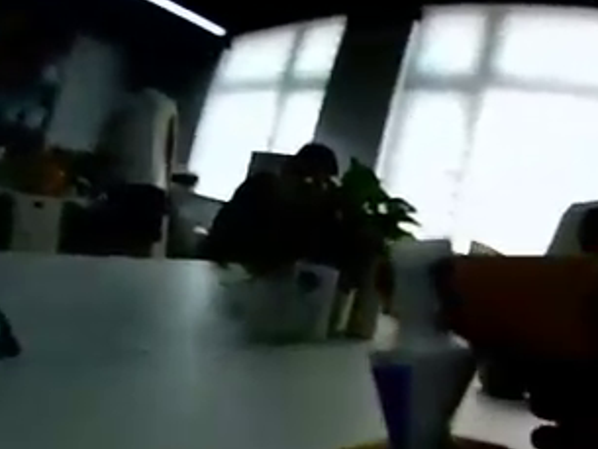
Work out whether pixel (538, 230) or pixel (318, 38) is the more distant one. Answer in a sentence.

It's pixel (318, 38).

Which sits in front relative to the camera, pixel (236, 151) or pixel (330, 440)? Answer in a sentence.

Pixel (330, 440) is closer.

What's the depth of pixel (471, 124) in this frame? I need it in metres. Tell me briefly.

2.59 meters.

